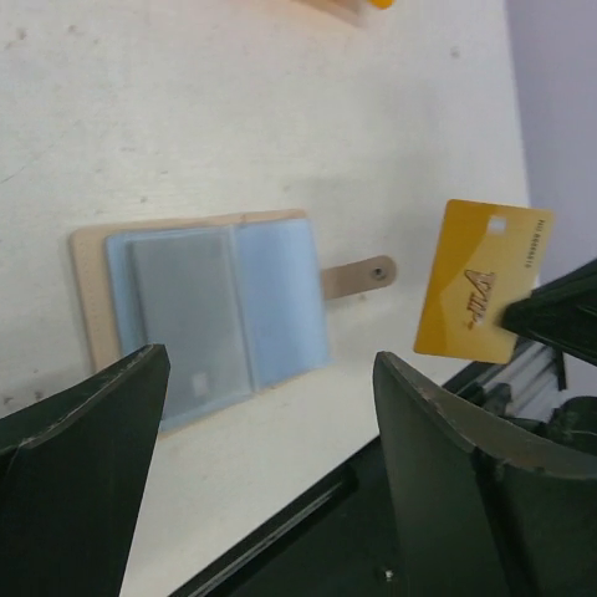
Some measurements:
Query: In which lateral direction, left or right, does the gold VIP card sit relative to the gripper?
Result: Right, no doubt.
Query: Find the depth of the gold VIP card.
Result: I'd say 24.4 cm.
